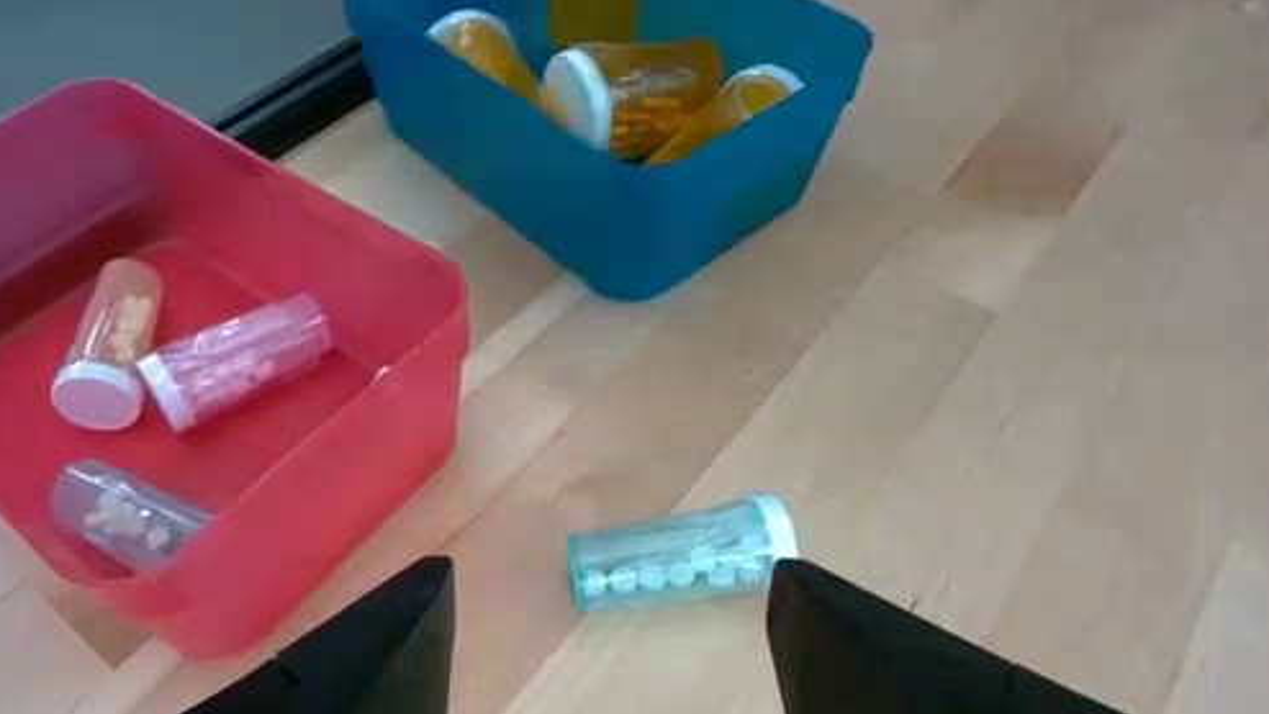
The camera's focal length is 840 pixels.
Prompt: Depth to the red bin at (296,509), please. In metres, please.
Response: 0.21

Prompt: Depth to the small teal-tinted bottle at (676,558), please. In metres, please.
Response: 0.24

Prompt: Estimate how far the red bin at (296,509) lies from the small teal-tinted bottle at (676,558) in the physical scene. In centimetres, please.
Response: 11

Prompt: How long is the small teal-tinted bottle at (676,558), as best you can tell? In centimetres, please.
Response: 7

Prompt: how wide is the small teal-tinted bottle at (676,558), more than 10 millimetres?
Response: yes

